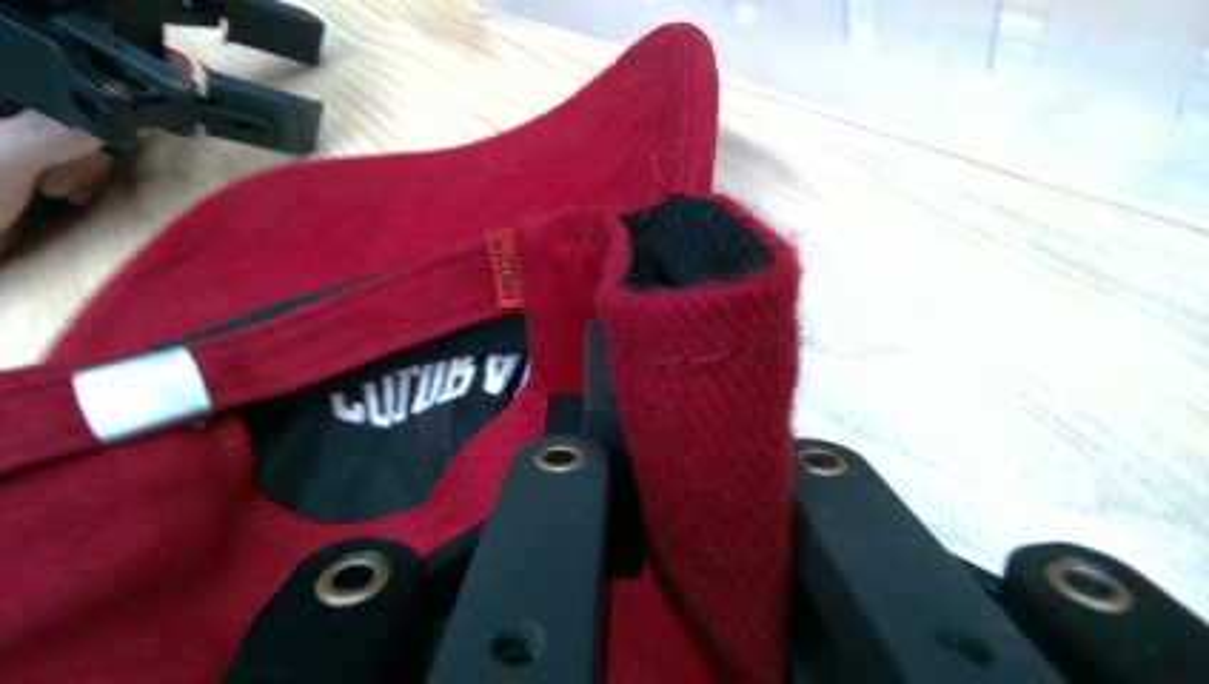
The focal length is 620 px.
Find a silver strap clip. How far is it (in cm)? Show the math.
Location: (138, 394)
Edge pixels: (132, 359), (152, 431)
Span in pixels = √((152 − 132)² + (431 − 359)²) = 75 px
Actual span ≈ 1.8 cm
Depth = focal length × actual span / span in pixels = 620 × 1.8 / 75 = 14.9 cm
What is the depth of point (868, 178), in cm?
18.1
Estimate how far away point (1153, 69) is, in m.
0.130
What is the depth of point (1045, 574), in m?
0.061
